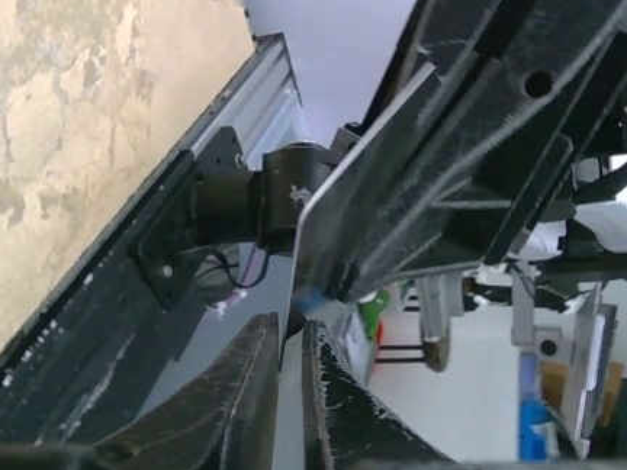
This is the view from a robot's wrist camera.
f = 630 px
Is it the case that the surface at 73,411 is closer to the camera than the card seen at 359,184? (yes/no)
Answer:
No
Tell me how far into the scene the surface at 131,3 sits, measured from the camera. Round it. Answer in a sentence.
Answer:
By my estimate, the surface at 131,3 is 49 centimeters from the camera.
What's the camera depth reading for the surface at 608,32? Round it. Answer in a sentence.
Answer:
The distance between the lens and the surface at 608,32 is 18 centimeters.
